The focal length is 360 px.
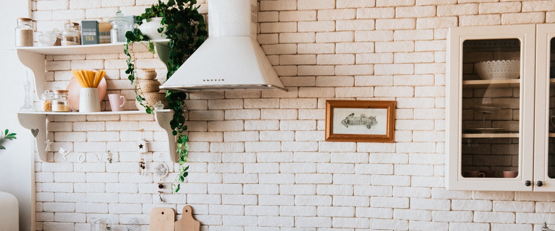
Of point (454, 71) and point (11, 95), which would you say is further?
point (11, 95)

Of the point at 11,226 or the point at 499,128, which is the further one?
the point at 11,226

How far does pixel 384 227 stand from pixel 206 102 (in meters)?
1.30

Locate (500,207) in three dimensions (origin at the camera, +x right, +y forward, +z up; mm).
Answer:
(1263, 2045, -519)

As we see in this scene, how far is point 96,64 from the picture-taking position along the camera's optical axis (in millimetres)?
2305

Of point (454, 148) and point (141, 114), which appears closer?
point (454, 148)

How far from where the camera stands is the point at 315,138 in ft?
7.06

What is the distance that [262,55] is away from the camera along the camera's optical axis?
6.59 ft

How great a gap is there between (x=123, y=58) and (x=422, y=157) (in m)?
1.91

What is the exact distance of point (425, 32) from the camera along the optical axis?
2.05 meters

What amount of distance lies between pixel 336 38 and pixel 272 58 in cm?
40

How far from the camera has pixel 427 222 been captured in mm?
2092

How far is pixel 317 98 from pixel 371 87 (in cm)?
31

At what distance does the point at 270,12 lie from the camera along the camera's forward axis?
2162 mm

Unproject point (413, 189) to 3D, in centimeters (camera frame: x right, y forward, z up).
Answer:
(79, 209, -43)

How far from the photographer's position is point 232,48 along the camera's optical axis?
1.88 metres

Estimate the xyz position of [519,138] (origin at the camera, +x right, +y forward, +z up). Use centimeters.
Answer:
(122, 182, -12)

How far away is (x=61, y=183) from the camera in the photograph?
234cm

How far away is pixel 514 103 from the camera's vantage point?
182cm

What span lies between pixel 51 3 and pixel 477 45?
2.53 m

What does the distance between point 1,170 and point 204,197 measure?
1349mm
